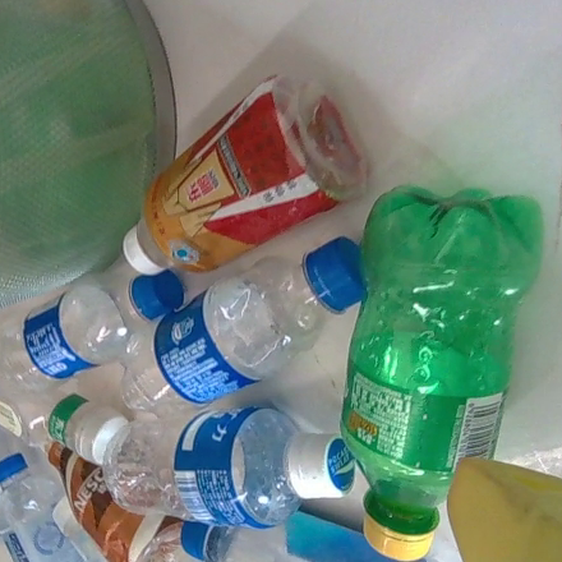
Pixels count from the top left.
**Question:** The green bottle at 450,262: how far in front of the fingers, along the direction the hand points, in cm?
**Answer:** 8.8 cm

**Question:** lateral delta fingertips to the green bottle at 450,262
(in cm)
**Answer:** 7.8 cm right

